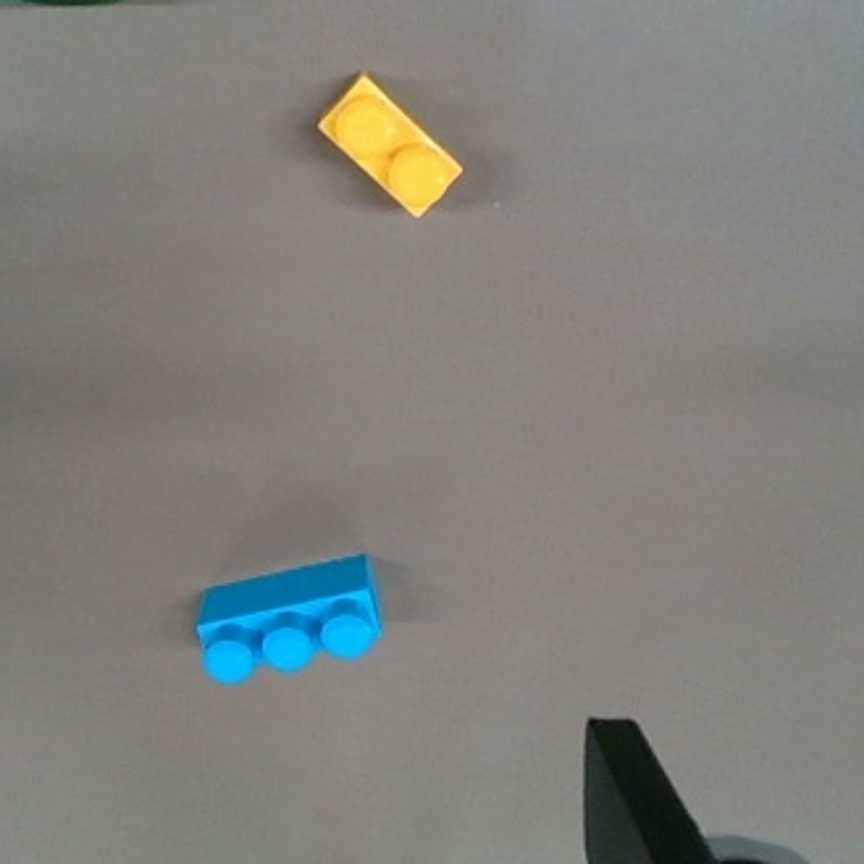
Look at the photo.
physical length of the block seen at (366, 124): 0.060 metres.
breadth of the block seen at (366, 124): 0.032 metres.
